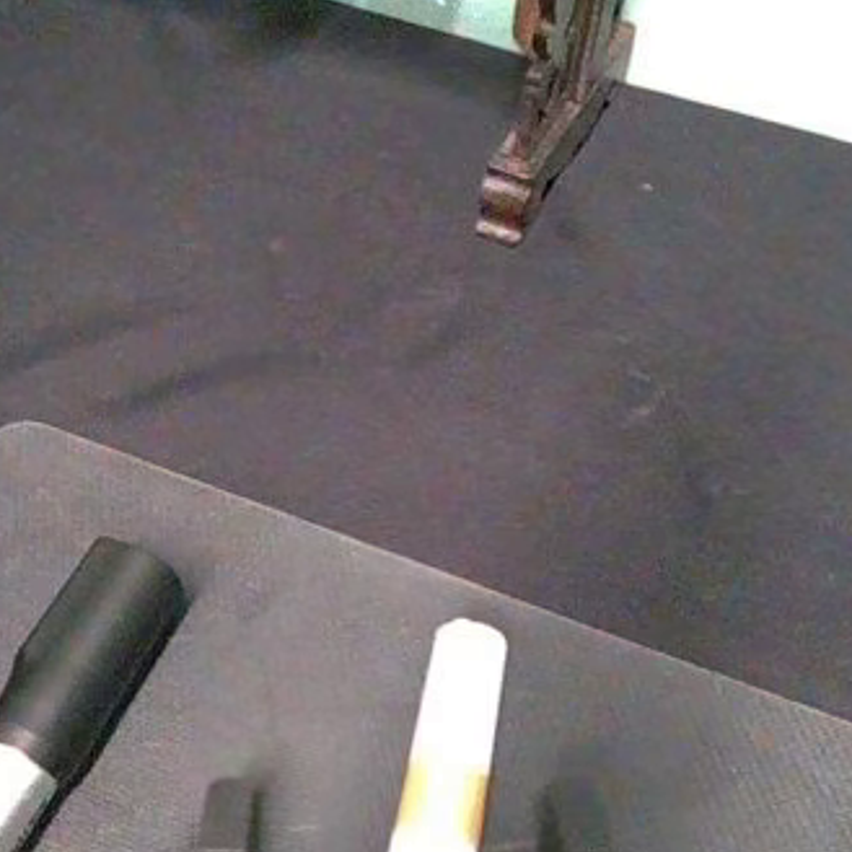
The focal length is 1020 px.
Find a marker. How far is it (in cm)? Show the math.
Position in the image: (446, 728)
Endpoints: (395, 819), (481, 837)
Apparent span = √((481 - 395)² + (837 - 819)²) = 88 px
Physical span ≈ 1.5 cm
Distance = focal length · physical span / apparent span = 1020 · 1.5 / 88 = 17.4 cm
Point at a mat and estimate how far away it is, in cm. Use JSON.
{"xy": [775, 752], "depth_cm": 19.4}
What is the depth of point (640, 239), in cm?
29.0
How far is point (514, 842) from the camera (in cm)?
18.3
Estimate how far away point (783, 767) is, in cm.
19.2
